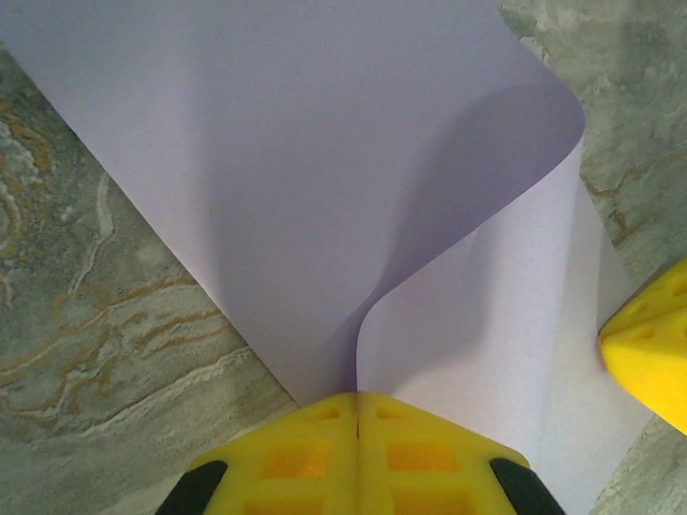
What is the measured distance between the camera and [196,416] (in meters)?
0.082

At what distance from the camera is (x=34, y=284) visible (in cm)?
7.1

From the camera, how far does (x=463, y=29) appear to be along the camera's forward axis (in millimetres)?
103

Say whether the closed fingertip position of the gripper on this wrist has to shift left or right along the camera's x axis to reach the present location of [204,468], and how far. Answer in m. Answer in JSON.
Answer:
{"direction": "left", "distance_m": 0.023}

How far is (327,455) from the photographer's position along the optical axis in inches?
2.68

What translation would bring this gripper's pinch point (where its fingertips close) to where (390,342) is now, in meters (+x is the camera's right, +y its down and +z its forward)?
(0.008, -0.016, 0.003)

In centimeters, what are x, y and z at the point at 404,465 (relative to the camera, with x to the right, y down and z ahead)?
(0.9, 3.5, 7.1)

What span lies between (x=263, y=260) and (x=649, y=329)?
4.02 inches

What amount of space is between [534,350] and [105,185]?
107 millimetres

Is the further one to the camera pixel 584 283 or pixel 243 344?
pixel 584 283

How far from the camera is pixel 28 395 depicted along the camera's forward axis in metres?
0.072

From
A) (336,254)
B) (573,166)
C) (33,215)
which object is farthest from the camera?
(573,166)

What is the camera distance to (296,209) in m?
0.088

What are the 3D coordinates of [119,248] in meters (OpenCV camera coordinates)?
(-0.042, -0.002, 0.076)

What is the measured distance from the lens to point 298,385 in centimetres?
9.0

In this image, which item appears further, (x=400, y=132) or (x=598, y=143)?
(x=598, y=143)

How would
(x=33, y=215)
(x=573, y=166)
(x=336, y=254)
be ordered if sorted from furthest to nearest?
(x=573, y=166), (x=336, y=254), (x=33, y=215)

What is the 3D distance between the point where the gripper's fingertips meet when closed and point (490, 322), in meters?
0.041

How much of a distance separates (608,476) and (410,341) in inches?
3.46

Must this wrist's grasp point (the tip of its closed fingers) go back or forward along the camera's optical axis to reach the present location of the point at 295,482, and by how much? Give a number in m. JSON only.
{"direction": "back", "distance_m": 0.034}

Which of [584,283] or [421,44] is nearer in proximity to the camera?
[421,44]

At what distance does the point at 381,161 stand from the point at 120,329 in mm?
63

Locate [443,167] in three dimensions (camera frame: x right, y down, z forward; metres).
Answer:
(0.023, -0.022, 0.102)

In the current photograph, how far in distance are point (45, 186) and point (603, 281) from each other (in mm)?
141

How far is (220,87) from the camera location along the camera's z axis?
0.081 m

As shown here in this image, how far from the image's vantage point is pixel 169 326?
80mm

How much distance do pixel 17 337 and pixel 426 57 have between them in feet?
0.330
